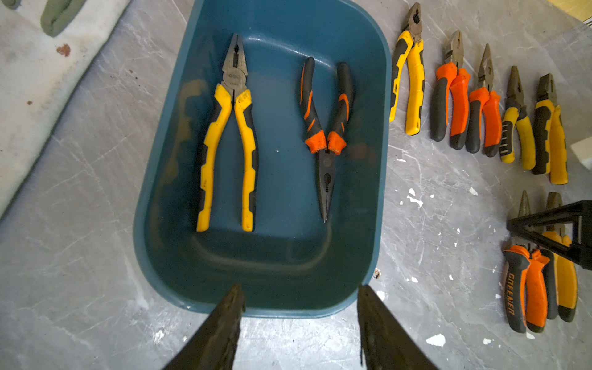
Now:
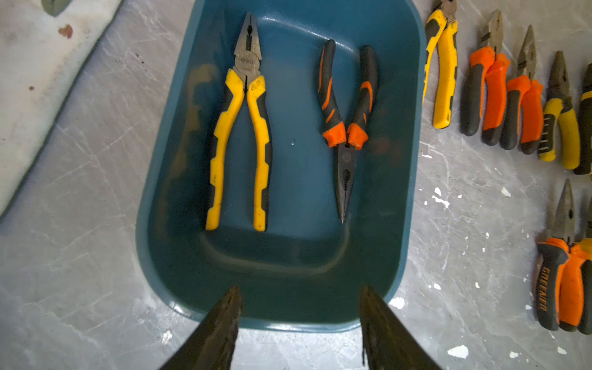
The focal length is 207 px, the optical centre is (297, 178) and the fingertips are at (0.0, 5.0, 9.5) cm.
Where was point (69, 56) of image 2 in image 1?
[67, 73]
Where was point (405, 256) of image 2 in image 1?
[380, 250]
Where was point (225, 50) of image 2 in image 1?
[214, 67]
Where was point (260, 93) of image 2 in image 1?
[246, 105]
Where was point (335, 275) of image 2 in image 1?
[319, 271]
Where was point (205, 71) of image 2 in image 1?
[196, 86]
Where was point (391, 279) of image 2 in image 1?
[366, 270]
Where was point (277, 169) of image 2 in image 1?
[263, 174]
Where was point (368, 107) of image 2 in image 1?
[346, 117]
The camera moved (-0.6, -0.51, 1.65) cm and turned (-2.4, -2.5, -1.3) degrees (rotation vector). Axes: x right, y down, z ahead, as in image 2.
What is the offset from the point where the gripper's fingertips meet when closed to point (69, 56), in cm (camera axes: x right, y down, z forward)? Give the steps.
In image 1: (67, 73)
Lens distortion: small
Corrected for the turn = (67, 73) rotated by (2.4, 2.5, 1.3) degrees = (84, 62)
Shift in x = 84 - 69 = 15 px
Pixels from centre = 84 - 297 = -213 px
Depth = (focal length × move right - pixels from centre × move ahead) / shift = (207 × (-0.6) - (-213) × 1.65) / 15 = (-124.2 - (-351.45)) / 15 = 227.25 / 15 = 15.2 cm
Right of the camera ≈ -16.8 cm
Down from the camera ≈ -8.4 cm
Offset = (right, down, depth) - fingertips = (-16.8, -8.4, 15.2) - (0.0, 5.0, 9.5) = (-16.8, -13.4, 5.7) cm
Between the fingers? no
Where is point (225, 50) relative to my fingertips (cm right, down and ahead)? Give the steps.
In image 1: (214, 67)
Lens distortion: small
Corrected for the turn = (214, 67) rotated by (2.4, 2.5, 1.3) degrees = (225, 56)
Shift in y = 56 - 50 = 6 px, too small to triangulate
Depth by eye ≈ 17.3 cm
Right of the camera ≈ -6.1 cm
Down from the camera ≈ -10.0 cm
Offset = (right, down, depth) - fingertips = (-6.1, -10.0, 17.3) - (0.0, 5.0, 9.5) = (-6.1, -15.0, 7.8) cm
Between the fingers? no
